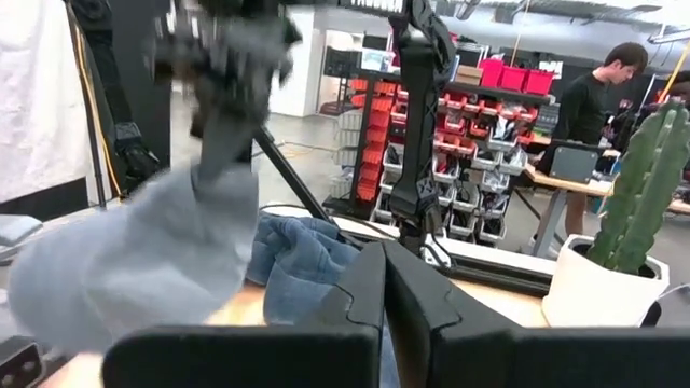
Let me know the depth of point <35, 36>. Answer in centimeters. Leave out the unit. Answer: 186.4
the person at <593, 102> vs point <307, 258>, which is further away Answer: person at <593, 102>
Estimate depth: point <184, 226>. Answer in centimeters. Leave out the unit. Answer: 29.3
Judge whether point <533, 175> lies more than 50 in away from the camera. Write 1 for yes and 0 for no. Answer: 1
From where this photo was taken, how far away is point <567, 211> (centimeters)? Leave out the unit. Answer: 229.3
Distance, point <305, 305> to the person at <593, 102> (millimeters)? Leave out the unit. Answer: 2411
